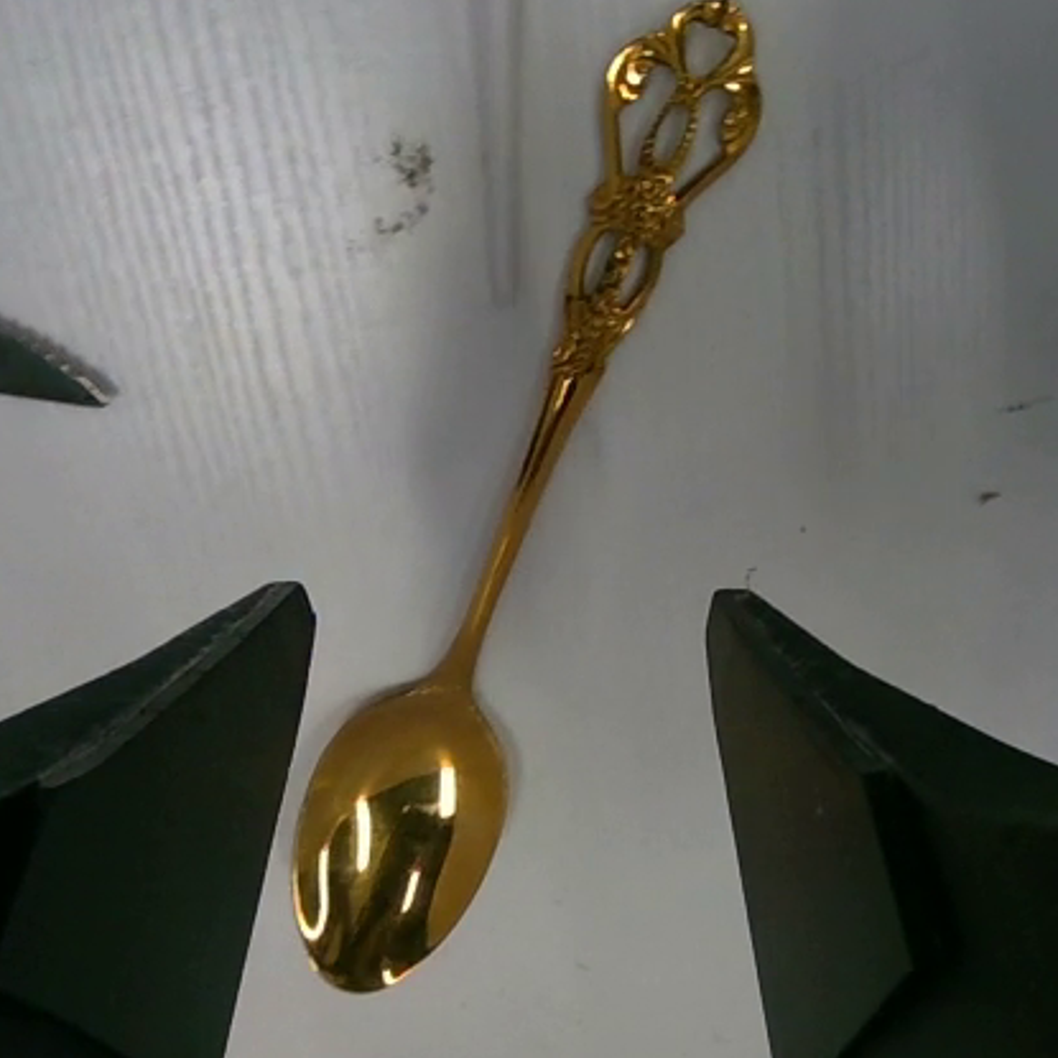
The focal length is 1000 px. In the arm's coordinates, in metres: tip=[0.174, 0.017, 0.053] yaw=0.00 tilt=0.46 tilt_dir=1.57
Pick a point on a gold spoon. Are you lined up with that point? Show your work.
Gold spoon: pixel (534, 470)
Where the gripper would land: (516, 493)
Gap right in the picture ≈ 0.003 m
Gap up in the picture ≈ 0.005 m
Picture right, in the arm's axes = (cos(yaw), sin(yaw)) = (cos(0.00), sin(0.00)) = (1.000, 0.000)
Picture up, in the arm's axes = (-sin(yaw), cos(yaw)) = (0.000, 1.000)
Move = gap right × picture right + gap up × picture up = 0.003 × (1.000, 0.000) + 0.005 × (0.000, 1.000) = (0.003, 0.005) m
Goal = tip + move = (0.174, 0.017) + (0.003, 0.005) = (0.177, 0.022) m
Length of the move = √(0.003² + 0.005²) = 0.006 m
Lined up (within 0.02 m)? 0.006 < 0.02, so yes
